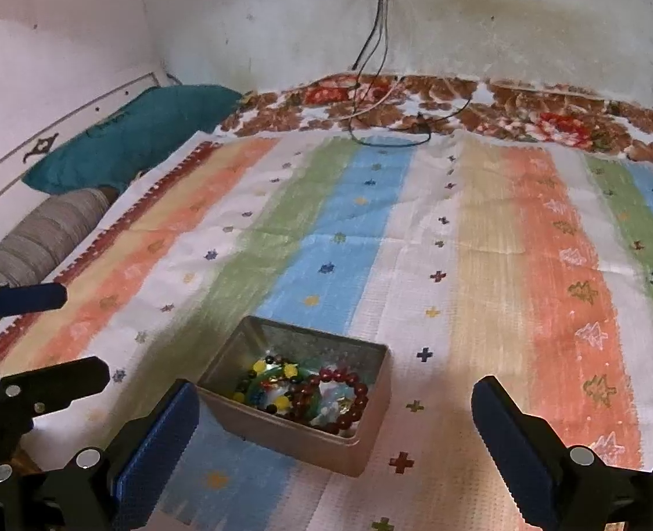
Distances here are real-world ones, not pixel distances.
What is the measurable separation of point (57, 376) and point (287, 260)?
38.3 centimetres

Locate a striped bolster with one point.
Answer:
[40,239]

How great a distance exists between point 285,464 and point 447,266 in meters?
0.294

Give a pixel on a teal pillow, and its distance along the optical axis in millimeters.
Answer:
(132, 135), 829 millimeters

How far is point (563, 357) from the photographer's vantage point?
0.296m

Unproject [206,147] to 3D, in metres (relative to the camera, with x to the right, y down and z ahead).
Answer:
(-0.337, -0.333, 0.928)

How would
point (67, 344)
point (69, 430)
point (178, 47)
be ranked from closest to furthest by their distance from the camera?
point (69, 430) < point (67, 344) < point (178, 47)

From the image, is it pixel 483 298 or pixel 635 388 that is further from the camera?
pixel 483 298

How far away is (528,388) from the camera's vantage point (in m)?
0.281

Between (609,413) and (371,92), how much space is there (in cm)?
99.4

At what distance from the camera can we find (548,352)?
307 mm

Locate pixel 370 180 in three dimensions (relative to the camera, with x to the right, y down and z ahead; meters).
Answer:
(0.079, -0.155, 0.630)

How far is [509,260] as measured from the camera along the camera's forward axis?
0.414m

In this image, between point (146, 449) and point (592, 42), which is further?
point (592, 42)

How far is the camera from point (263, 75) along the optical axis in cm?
110.8

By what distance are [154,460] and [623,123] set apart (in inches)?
43.32

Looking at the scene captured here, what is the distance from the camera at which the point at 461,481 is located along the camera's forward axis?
8.93 inches

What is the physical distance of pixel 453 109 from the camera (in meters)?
0.826

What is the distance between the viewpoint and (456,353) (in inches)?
12.85
